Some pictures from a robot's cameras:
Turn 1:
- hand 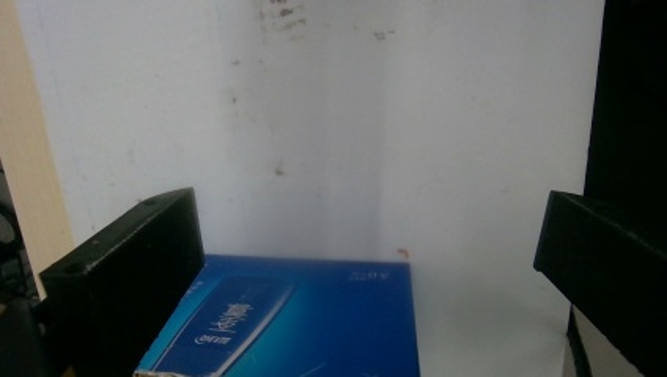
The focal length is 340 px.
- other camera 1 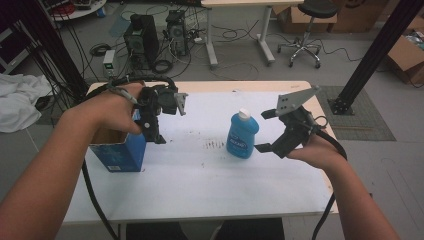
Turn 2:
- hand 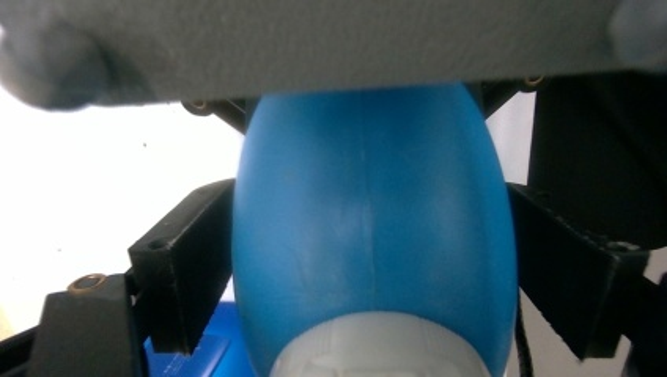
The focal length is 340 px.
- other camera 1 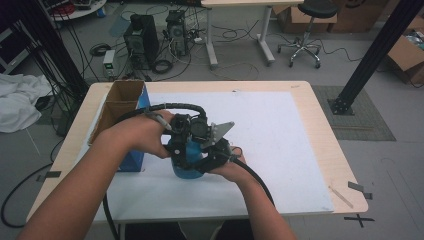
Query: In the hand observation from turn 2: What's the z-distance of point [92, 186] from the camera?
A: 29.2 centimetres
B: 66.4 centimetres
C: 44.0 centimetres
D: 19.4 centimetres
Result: A
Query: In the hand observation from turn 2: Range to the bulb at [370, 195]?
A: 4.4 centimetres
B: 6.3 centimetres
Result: B
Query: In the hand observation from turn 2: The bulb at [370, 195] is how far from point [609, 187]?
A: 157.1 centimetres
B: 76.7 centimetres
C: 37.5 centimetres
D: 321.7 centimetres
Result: C
